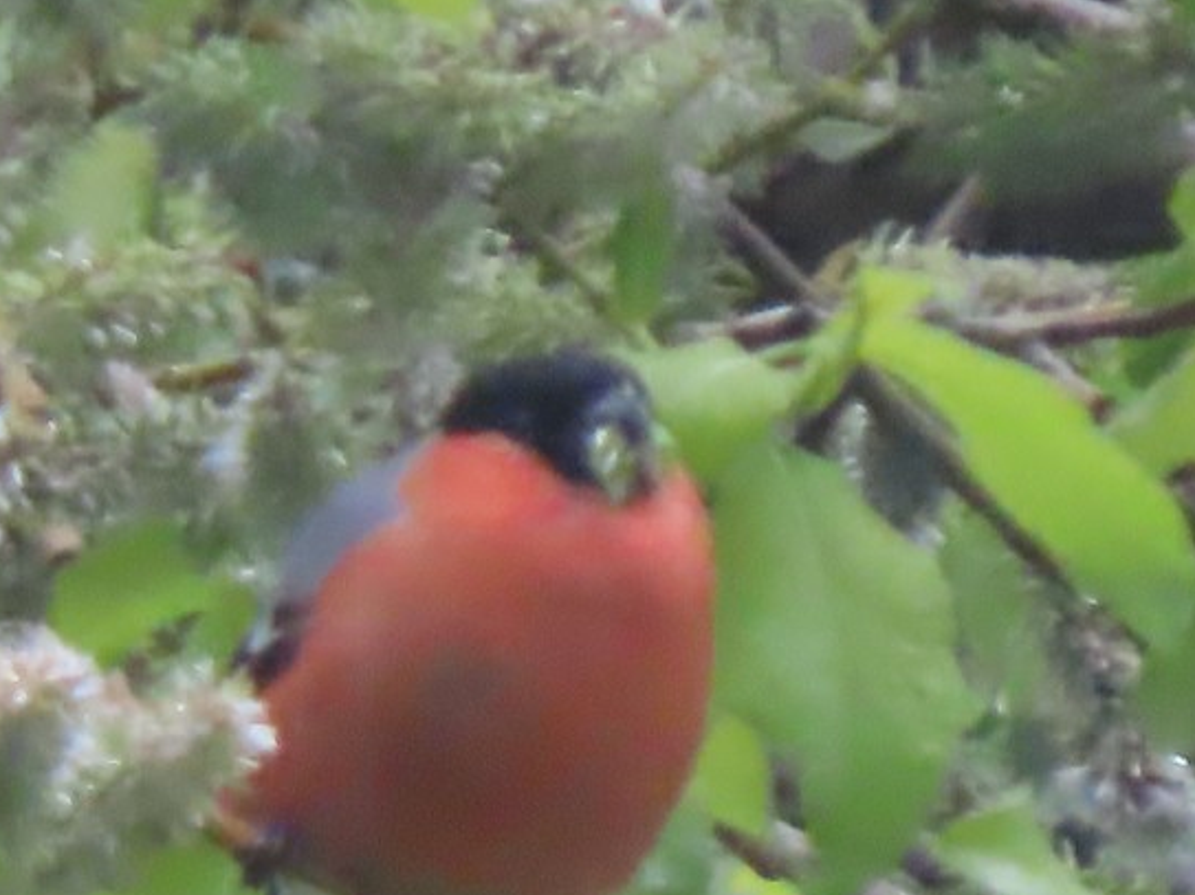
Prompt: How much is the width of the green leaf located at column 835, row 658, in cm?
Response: 3.2 centimeters

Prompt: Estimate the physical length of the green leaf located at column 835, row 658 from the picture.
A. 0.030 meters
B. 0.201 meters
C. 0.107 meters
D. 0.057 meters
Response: D.

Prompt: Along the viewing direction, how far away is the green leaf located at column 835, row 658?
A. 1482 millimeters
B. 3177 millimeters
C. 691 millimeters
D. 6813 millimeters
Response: C.

